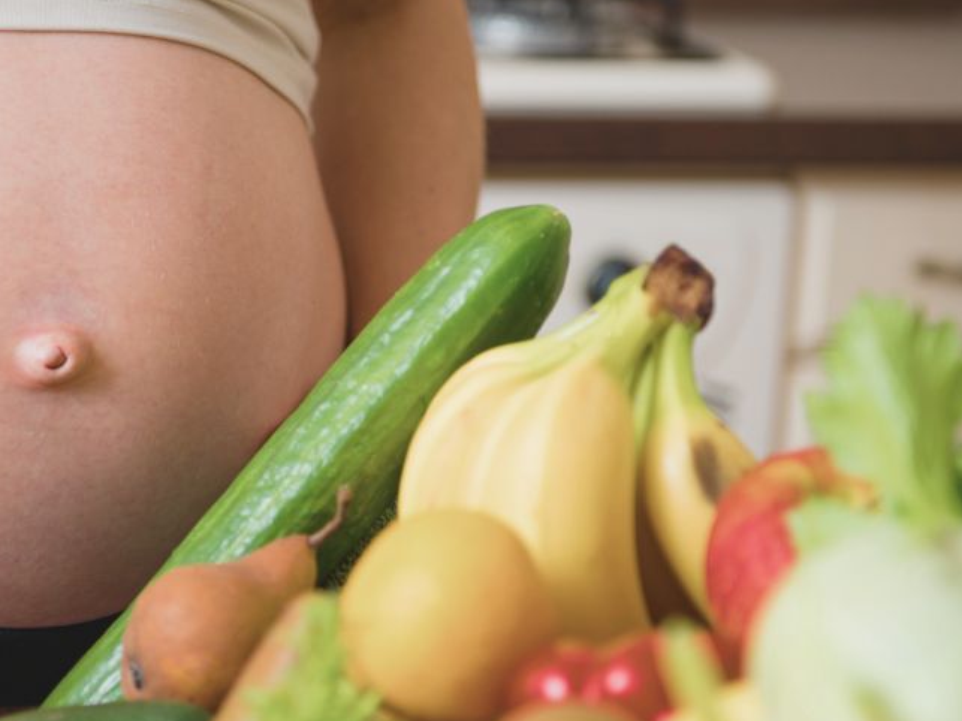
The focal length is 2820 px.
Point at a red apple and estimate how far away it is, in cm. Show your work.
Pixel: (765, 531)
Edge pixels: (715, 630), (819, 448)
Span in the image = √((819 - 715)² + (630 - 448)²) = 210 px
Actual span ≈ 7.0 cm
Depth = focal length × actual span / span in the image = 2820 × 7.0 / 210 = 94.0 cm
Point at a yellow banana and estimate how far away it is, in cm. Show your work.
Pixel: (560, 443)
Edge pixels: (563, 629), (671, 249)
Span in the image = √((671 - 563)² + (629 - 249)²) = 395 px
Actual span ≈ 14.6 cm
Depth = focal length × actual span / span in the image = 2820 × 14.6 / 395 = 104.2 cm
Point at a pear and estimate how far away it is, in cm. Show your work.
Pixel: (213, 618)
Edge pixels: (123, 690), (347, 494)
Span in the image = √((347 - 123)² + (690 - 494)²) = 298 px
Actual span ≈ 10.8 cm
Depth = focal length × actual span / span in the image = 2820 × 10.8 / 298 = 102.2 cm
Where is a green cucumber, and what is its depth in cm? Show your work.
Pixel: (368, 410)
Edge pixels: (69, 705), (558, 213)
Span in the image = √((558 - 69)² + (705 - 213)²) = 694 px
Actual span ≈ 29.1 cm
Depth = focal length × actual span / span in the image = 2820 × 29.1 / 694 = 118.2 cm
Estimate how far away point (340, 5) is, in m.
1.59
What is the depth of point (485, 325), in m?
1.18
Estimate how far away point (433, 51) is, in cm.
155.2
